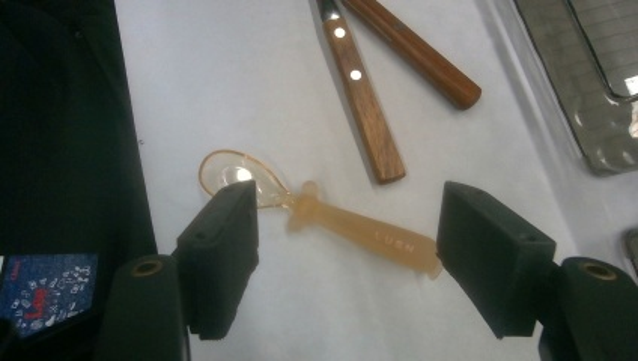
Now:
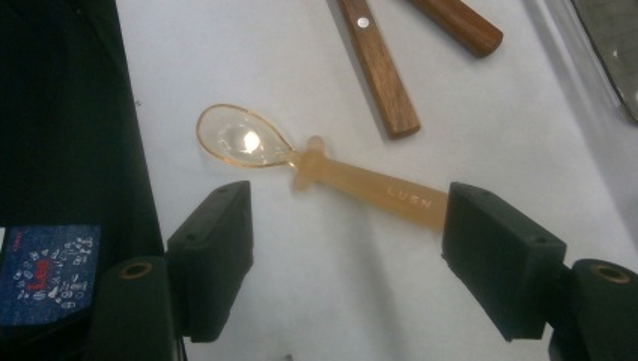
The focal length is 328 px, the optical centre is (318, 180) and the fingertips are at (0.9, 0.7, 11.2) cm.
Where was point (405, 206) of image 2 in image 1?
[390, 249]
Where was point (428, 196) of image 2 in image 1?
[411, 240]
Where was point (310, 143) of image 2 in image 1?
[305, 187]
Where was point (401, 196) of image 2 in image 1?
[386, 240]
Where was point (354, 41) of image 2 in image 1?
[347, 92]
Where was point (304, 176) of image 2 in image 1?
[298, 218]
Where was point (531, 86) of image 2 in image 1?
[506, 137]
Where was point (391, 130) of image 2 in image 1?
[380, 176]
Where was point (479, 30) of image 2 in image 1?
[460, 86]
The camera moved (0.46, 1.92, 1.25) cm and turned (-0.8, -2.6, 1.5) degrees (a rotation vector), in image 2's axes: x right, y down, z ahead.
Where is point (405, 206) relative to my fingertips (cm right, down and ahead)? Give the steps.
Same point in image 1: (390, 249)
Lens distortion: small
With the camera's turn undone = (390, 249) rotated by (0.8, 2.6, -1.5) degrees = (407, 243)
Parallax in y = 243 - 206 = 37 px
Pixels from centre = 243 - 180 = 63 px
Depth = (focal length * move down - pixels from centre * move ahead) / parallax = (328 * 1.92 - 63 * 1.25) / 37 = (629.76 - 78.75) / 37 = 551.01 / 37 = 14.9 cm
Right of the camera = (x - centre x) * depth / focal length = (405 - 318) * 14.9 / 328 = 4.0 cm
Down from the camera = (y - centre y) * depth / focal length = (206 - 180) * 14.9 / 328 = 1.2 cm
From the fingertips = (right, down, depth) - fingertips = (4.0, 1.2, 14.9) - (0.9, 0.7, 11.2) = (3.1, 0.5, 3.7) cm
Between the fingers? no
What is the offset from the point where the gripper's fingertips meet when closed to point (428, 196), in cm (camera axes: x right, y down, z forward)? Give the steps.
Same point in image 1: (411, 240)
Lens distortion: small
With the camera's turn undone = (411, 240) rotated by (0.8, 2.6, -1.5) degrees = (429, 233)
Parallax in y = 233 - 196 = 37 px
Pixels from centre = 233 - 180 = 53 px
Depth = (focal length * move down - pixels from centre * move ahead) / parallax = (328 * 1.92 - 53 * 1.25) / 37 = (629.76 - 66.25) / 37 = 563.51 / 37 = 15.2 cm
Right of the camera = (x - centre x) * depth / focal length = (428 - 318) * 15.2 / 328 = 5.1 cm
Down from the camera = (y - centre y) * depth / focal length = (196 - 180) * 15.2 / 328 = 0.7 cm
From the fingertips = (right, down, depth) - fingertips = (5.1, 0.7, 15.2) - (0.9, 0.7, 11.2) = (4.2, 0.0, 4.0) cm
Between the fingers? no
